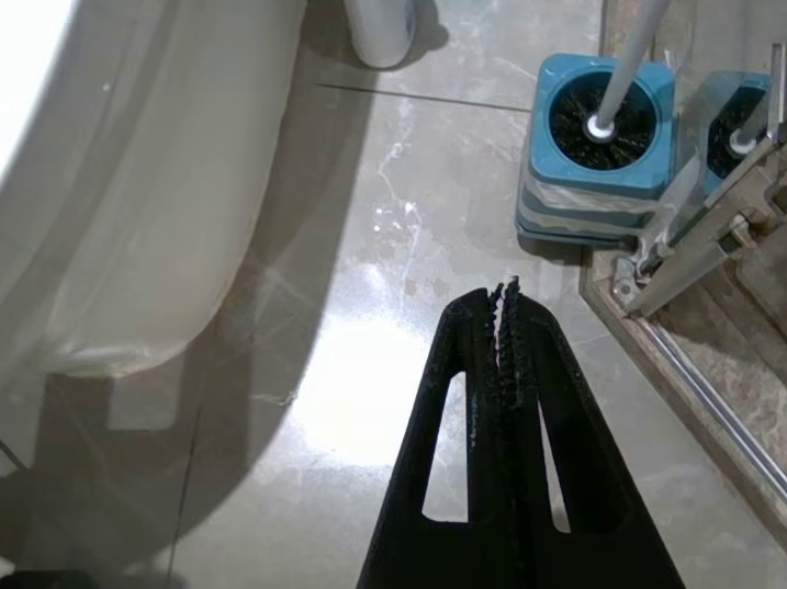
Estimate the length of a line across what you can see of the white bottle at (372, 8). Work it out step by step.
Real size: about 5.8 cm
Edges: (347, 13), (412, 1)
Apparent size = sqrt((412 - 347)^2 + (13 - 1)^2) = 66 px
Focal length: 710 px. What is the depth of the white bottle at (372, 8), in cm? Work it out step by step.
Distance = focal length * real size / apparent size = 710 * 5.8 / 66 = 62.4 cm
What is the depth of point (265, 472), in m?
0.647
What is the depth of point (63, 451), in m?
0.657
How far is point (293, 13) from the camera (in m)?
0.687
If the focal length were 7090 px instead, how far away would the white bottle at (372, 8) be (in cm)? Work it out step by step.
Distance = focal length * real size / apparent size = 7090 * 5.8 / 66 = 623.1 cm
